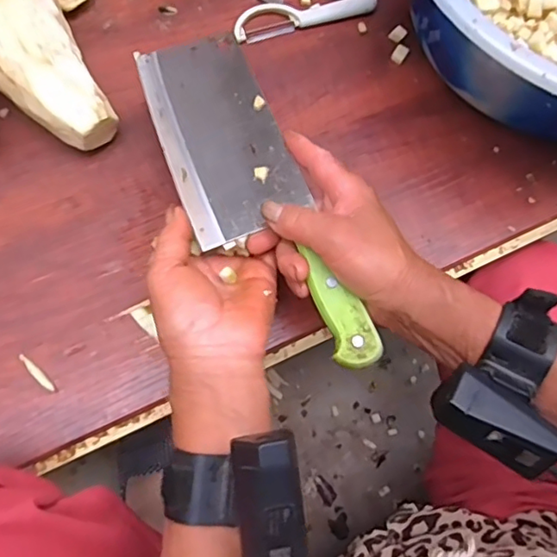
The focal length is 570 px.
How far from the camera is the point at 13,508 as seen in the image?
282mm

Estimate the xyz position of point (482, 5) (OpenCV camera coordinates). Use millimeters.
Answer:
(155, -208, 413)

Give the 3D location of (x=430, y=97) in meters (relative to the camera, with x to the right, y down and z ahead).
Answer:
(0.140, -0.168, 0.508)

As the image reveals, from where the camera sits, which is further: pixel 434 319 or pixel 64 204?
pixel 64 204

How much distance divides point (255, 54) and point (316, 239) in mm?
246

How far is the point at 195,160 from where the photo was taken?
401mm

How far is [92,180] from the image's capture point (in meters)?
0.462

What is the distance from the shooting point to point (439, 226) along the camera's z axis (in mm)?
476

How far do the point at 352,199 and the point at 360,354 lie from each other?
3.85 inches

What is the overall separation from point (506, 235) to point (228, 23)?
1.029 feet

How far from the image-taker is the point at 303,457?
677 millimetres

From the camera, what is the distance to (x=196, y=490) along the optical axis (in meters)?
0.313

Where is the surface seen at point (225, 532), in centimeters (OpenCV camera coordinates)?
(-2.7, 13.2, 31.1)

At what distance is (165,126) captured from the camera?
1.353 ft

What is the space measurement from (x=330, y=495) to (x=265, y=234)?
0.404 m

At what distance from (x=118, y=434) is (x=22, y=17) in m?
0.316

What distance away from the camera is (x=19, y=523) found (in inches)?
11.00

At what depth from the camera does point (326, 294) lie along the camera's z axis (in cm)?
36.0

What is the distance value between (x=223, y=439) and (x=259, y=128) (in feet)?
0.709
